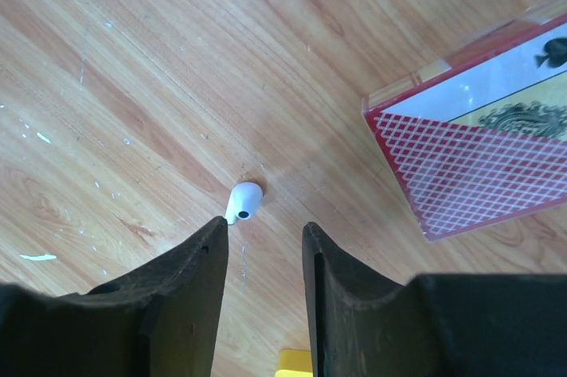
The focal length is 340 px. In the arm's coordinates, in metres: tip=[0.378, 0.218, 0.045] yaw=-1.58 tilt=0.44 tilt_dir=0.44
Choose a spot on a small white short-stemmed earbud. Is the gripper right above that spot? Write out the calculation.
Small white short-stemmed earbud: pixel (244, 200)
Where the gripper would land: (277, 193)
Offset right in the image ≈ -0.013 m
Offset up in the image ≈ 0.001 m
Image right, in the arm's axes = (cos(yaw), sin(yaw)) = (cos(-1.58), sin(-1.58)) = (-0.009, -1.000)
Image up, in the arm's axes = (-sin(yaw), cos(yaw)) = (1.000, -0.009)
Move = offset right × image right + offset up × image up = -0.013 × (-0.009, -1.000) + 0.001 × (1.000, -0.009) = (0.001, 0.013) m
New position = tip + move = (0.378, 0.218) + (0.001, 0.013) = (0.379, 0.231) m
Distance to move = √(0.001² + 0.013²) = 0.013 m
Lined up (within 0.02 m)? 0.013 < 0.02, so yes
